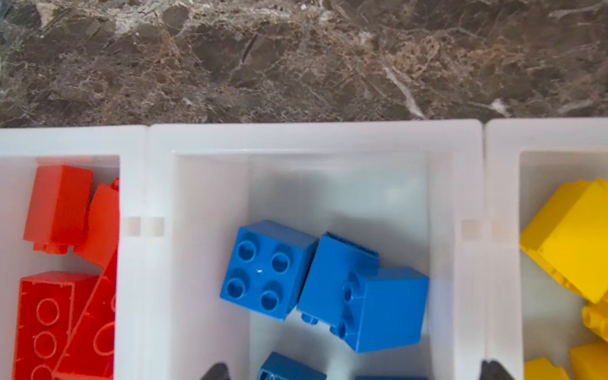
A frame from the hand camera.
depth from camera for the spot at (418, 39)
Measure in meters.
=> 0.200 meters
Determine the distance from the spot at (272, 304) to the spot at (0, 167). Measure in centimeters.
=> 15.7 centimeters
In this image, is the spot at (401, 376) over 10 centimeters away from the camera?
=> Yes
